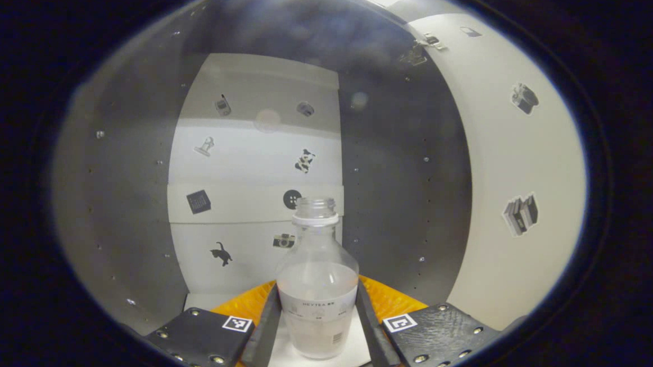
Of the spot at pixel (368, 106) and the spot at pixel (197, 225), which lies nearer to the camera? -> The spot at pixel (197, 225).
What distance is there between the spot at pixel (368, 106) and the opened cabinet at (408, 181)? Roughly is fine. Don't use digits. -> Nineteen centimetres.
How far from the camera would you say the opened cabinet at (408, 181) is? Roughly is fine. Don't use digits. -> Twenty-five centimetres.
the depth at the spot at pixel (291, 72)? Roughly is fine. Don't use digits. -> Thirty-six centimetres.
